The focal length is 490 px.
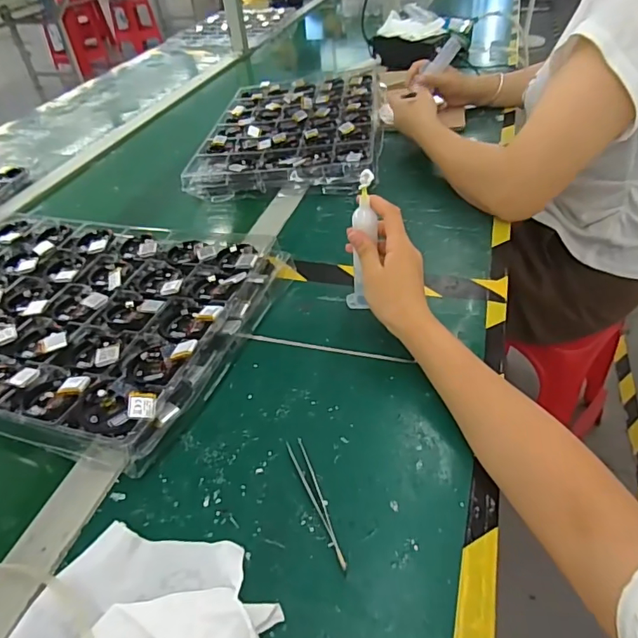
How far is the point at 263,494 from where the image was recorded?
0.389m

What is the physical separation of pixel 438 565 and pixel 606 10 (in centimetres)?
59.7

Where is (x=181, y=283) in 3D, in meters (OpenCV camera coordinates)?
(-0.152, -0.039, 0.546)

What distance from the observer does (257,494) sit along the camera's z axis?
1.279 ft

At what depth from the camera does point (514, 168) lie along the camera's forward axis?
2.021ft

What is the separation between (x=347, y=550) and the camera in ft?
1.140

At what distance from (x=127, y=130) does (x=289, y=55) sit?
5.928 feet

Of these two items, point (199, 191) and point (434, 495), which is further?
point (199, 191)

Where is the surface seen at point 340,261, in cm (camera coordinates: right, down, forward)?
(2.7, -7.2, 61.8)

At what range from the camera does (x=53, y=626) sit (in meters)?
0.323

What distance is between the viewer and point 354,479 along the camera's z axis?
390 millimetres

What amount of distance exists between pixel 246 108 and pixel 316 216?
417mm

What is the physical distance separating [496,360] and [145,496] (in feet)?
1.094

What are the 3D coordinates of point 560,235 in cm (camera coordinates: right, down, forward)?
(38.4, -13.3, 77.8)

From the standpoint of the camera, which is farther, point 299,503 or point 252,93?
point 252,93

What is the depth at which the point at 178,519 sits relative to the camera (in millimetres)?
379

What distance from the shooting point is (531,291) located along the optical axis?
826 mm

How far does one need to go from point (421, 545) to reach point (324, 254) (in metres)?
0.381

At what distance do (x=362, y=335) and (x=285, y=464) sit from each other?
0.167 metres

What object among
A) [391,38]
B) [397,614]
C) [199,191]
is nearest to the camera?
[397,614]

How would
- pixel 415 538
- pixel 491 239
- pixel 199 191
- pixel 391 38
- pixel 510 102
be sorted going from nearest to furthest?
pixel 415 538, pixel 491 239, pixel 199 191, pixel 510 102, pixel 391 38

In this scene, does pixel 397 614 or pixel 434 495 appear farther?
pixel 434 495

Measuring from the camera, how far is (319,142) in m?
0.819
